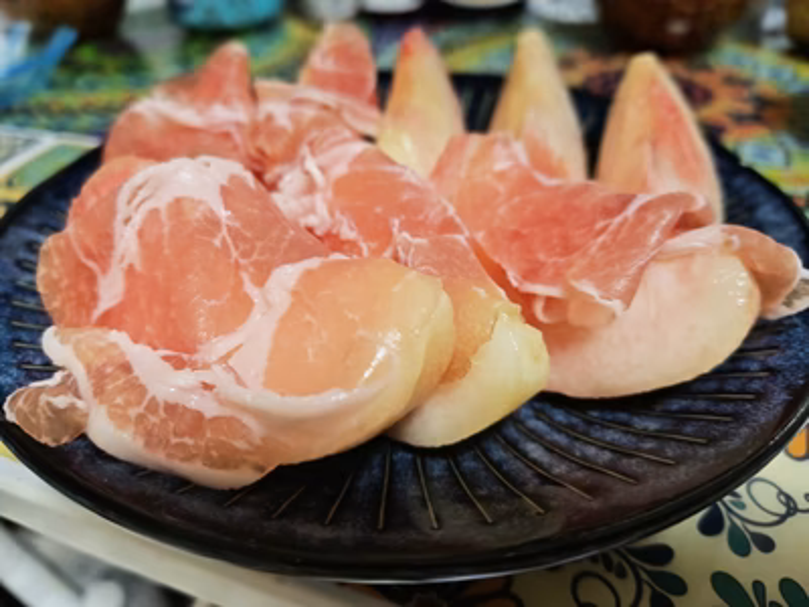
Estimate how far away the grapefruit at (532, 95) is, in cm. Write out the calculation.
Endpoints: (523, 29), (579, 180)
Physical size: about 6.4 cm
Size in the image = sqrt((579 - 523)^2 + (180 - 29)^2) = 161 px
Focal length: about 540 px
Distance from the camera = focal length * physical size / size in the image = 540 * 6.4 / 161 = 21.5 cm
